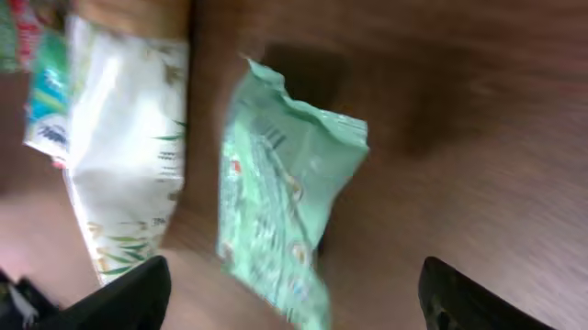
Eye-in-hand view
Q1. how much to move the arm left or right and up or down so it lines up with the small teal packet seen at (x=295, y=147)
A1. right 1 mm, up 31 mm

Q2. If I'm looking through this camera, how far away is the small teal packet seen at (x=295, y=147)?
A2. approximately 111 mm

